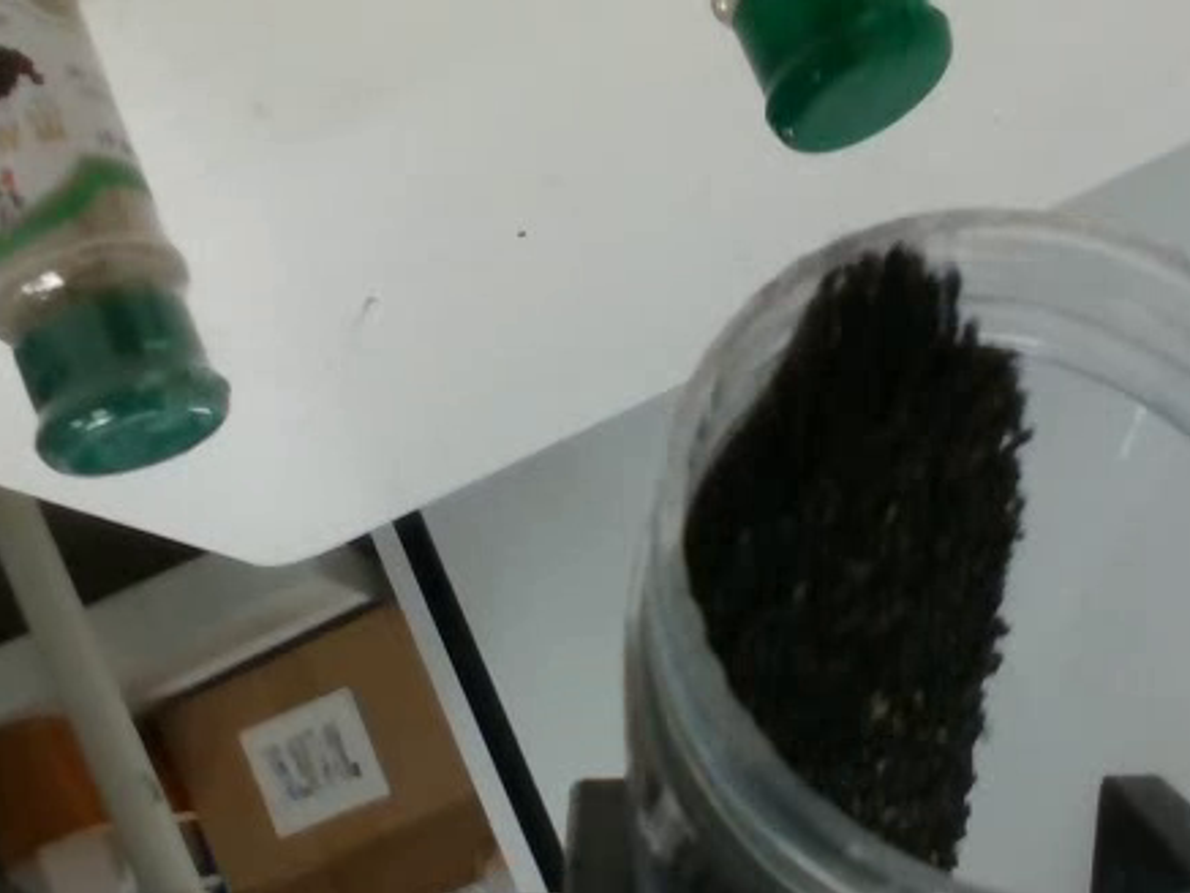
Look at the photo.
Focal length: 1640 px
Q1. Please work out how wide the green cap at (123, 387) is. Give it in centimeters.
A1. 3.2

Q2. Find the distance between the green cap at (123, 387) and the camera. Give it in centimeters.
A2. 30.2

